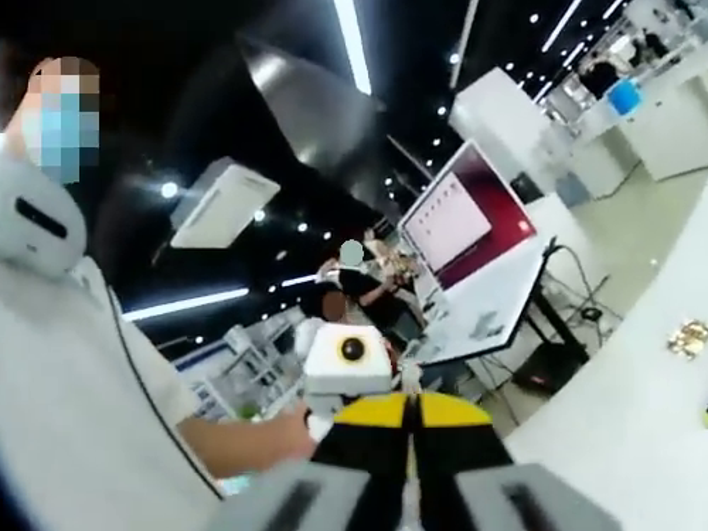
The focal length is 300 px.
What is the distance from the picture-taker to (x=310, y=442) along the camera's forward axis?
0.892 ft

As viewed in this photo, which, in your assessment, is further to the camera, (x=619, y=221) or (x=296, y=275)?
(x=296, y=275)

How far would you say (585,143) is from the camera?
2626 mm

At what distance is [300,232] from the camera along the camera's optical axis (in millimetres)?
5357

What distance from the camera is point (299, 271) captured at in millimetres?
6029

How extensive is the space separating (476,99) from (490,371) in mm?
4224

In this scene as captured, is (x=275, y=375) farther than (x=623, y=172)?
Yes

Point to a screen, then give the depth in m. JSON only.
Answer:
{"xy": [469, 234], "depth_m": 0.616}

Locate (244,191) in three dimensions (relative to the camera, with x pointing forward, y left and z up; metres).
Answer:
(2.706, 1.094, 0.701)

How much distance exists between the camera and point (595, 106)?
2144mm

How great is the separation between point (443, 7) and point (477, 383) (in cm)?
388.9

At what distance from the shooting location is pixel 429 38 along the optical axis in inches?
110.82

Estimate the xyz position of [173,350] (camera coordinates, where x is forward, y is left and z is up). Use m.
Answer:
(4.516, 3.356, -1.504)

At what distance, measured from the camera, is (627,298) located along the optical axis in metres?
1.266

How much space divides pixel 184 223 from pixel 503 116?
4603 mm

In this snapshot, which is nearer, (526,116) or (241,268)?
(526,116)

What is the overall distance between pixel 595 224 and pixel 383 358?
3540 millimetres

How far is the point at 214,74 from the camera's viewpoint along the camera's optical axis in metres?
1.730
